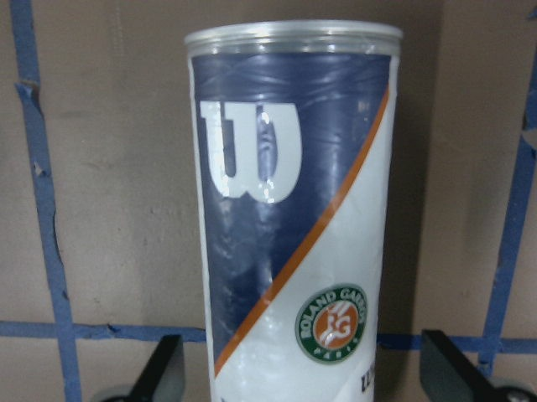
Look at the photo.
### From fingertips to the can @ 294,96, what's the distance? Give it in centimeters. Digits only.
10.1

